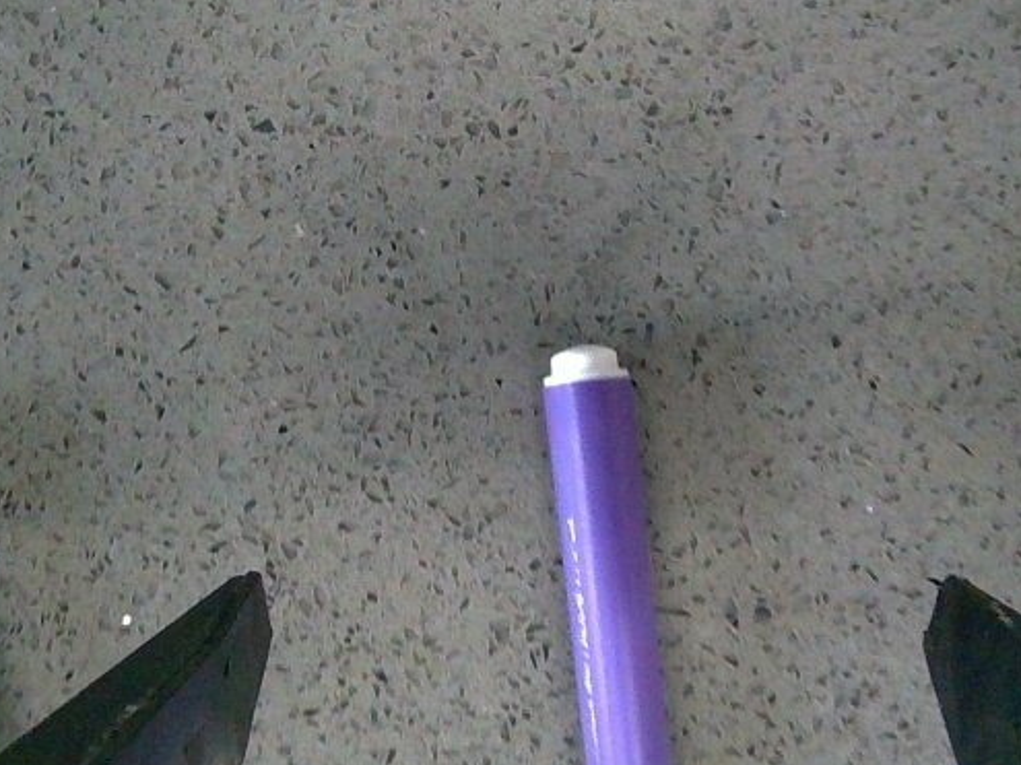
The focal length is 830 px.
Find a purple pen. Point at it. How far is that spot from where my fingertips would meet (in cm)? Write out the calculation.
Where the fingertips would meet: pixel (590, 610), depth ≈ 10.2 cm
Purple pen: pixel (588, 392), depth ≈ 14.1 cm
Forward = object depth − fingertip depth = 14.1 − 10.2 = 3.9 cm
Right of the fingertips ≈ 0.3 cm
Down from the fingertips ≈ -2.9 cm
Total distance = √(forward² + right² + down²) = √(3.9² + 0.3² + (-2.9)²) = 4.9 cm
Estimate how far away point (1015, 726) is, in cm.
8.3
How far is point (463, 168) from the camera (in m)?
0.153
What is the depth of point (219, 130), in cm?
15.4
